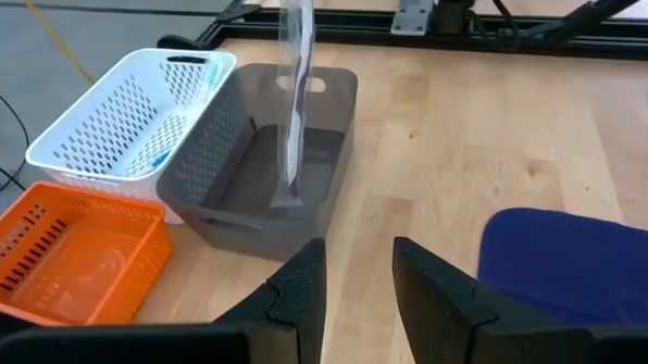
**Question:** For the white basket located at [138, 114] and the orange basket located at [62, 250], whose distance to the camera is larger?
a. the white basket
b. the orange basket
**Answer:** a

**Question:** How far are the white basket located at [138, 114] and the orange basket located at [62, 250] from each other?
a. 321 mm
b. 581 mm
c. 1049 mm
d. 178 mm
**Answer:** d

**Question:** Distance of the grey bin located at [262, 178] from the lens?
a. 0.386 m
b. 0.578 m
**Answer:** a

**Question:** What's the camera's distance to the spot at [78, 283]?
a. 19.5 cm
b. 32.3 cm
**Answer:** b

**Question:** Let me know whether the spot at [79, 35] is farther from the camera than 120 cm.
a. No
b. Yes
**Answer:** b

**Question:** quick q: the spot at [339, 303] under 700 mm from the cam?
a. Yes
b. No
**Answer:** a

